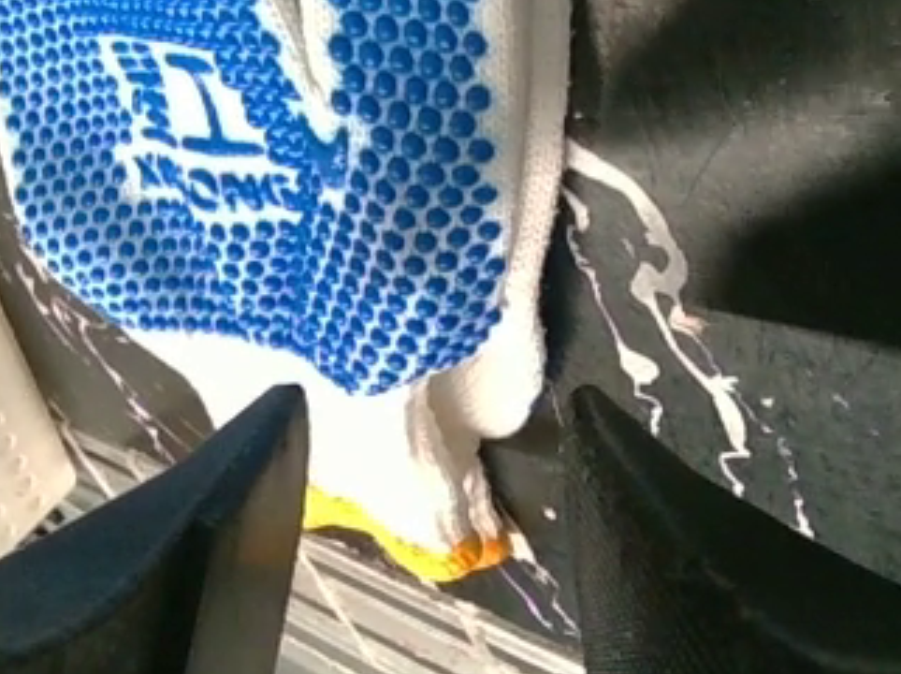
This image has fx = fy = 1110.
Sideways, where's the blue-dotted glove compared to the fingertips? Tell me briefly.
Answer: For the blue-dotted glove: 2.1 cm left.
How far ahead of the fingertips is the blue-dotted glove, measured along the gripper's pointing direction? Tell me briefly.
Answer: The blue-dotted glove: 3.6 cm.
